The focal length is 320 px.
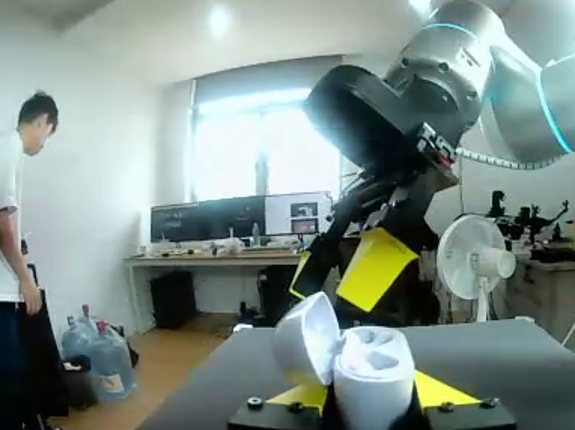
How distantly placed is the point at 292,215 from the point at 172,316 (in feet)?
5.13

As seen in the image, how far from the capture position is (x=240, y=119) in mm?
3235

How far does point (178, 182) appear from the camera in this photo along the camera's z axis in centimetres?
326.3

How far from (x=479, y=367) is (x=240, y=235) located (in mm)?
2449

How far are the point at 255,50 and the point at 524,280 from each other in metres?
2.85

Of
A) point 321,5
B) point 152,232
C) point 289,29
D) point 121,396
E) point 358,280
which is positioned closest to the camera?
point 358,280

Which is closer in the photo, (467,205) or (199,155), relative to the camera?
(467,205)

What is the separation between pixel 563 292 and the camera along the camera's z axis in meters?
1.04

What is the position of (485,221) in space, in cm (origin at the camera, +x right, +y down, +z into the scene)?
(75.1, 1.0, 104.6)

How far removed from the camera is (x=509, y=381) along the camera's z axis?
0.33m

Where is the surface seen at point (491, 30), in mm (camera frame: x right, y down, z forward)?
(194, -207, 242)

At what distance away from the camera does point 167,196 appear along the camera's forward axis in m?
3.27

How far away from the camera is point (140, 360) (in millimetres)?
2122

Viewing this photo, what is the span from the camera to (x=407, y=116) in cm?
19.4

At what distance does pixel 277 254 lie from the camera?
2.21 m

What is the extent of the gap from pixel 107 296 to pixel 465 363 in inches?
107.76

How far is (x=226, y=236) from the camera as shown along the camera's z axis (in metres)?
2.76

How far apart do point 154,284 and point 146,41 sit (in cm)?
221.7

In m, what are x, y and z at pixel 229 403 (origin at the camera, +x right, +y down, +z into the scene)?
(-0.099, 0.263, 0.396)

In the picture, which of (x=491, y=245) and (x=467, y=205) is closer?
(x=491, y=245)

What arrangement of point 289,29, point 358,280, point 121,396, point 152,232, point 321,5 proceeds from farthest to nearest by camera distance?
point 152,232, point 289,29, point 321,5, point 121,396, point 358,280

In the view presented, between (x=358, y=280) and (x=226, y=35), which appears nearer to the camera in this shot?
(x=358, y=280)

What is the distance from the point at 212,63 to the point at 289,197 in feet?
5.32
